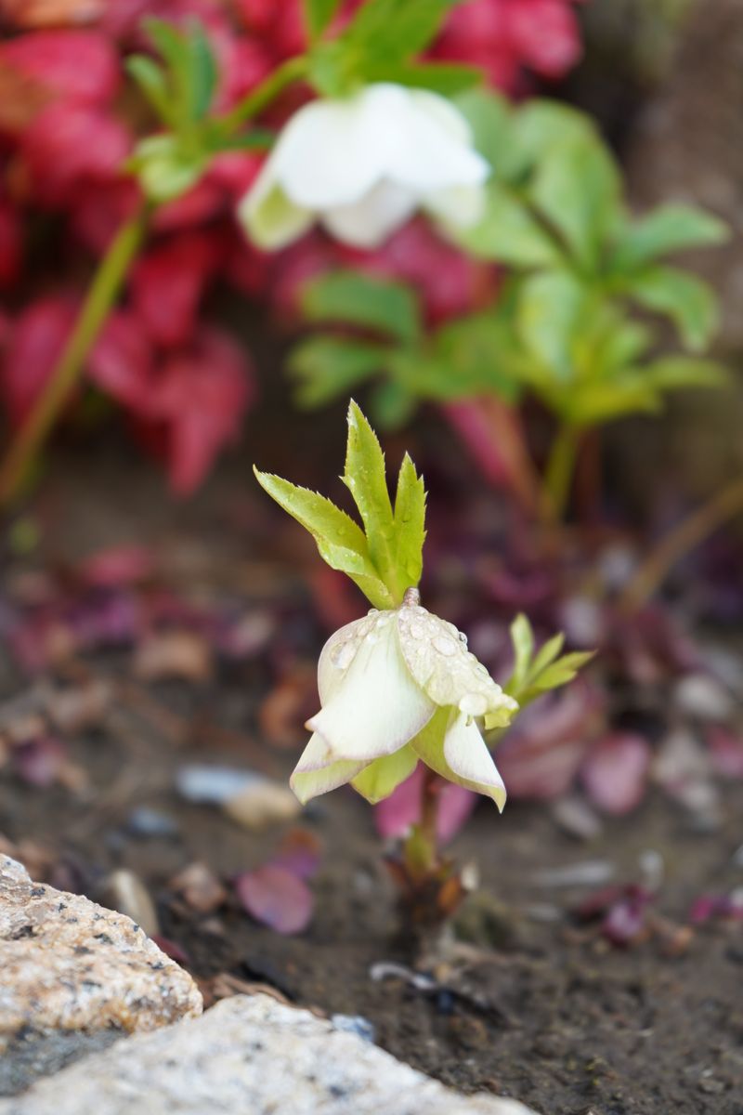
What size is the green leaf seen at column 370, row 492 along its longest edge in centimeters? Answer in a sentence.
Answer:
Lengthwise, the green leaf seen at column 370, row 492 comes in at around 4.0cm.
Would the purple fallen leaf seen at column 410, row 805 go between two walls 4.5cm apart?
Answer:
Yes.
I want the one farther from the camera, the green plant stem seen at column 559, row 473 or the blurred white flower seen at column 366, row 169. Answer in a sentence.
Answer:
As for the green plant stem seen at column 559, row 473 and the blurred white flower seen at column 366, row 169, the farther away is the green plant stem.
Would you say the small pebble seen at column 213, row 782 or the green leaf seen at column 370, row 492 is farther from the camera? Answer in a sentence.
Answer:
Measured from the camera, the farther of the small pebble seen at column 213, row 782 and the green leaf seen at column 370, row 492 is the small pebble.
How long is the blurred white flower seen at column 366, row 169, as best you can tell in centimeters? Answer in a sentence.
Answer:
From one end to the other, the blurred white flower seen at column 366, row 169 is roughly 5.8cm.
